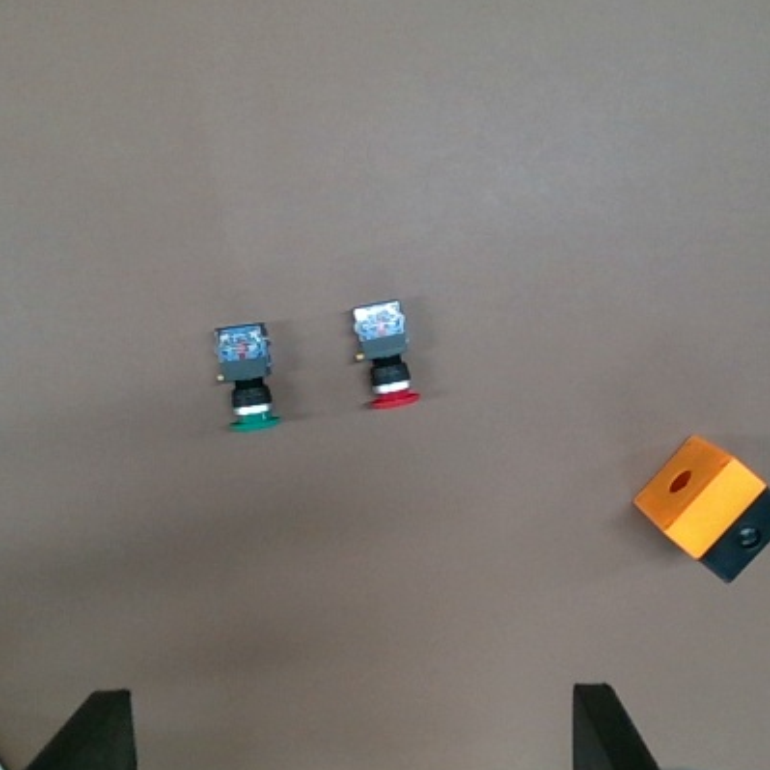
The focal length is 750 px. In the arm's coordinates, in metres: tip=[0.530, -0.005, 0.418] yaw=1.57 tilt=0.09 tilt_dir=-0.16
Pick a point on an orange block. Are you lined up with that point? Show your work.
Orange block: at (701, 491)
Spot straight below the gripper: (390, 399)
Gap right in the picture: about 0.220 m
Gap up in the picture: about -0.061 m
Picture right, in the arm's axes = (cos(yaw), sin(yaw)) = (cos(1.57), sin(1.57)) = (0.001, 1.000)
Picture up, in the arm's axes = (-sin(yaw), cos(yaw)) = (-1.000, 0.001)
Move = gap right * picture right + gap up * picture up = 0.220 * (0.001, 1.000) + (-0.061) * (-1.000, 0.001) = (0.061, 0.220) m
Goal = tip + move = (0.530, -0.005) + (0.061, 0.220) = (0.591, 0.215) m
Distance to move = sqrt(0.061^2 + 0.220^2) = 0.228 m
Lined up (within 0.02 m)? 0.228 >= 0.02, so no
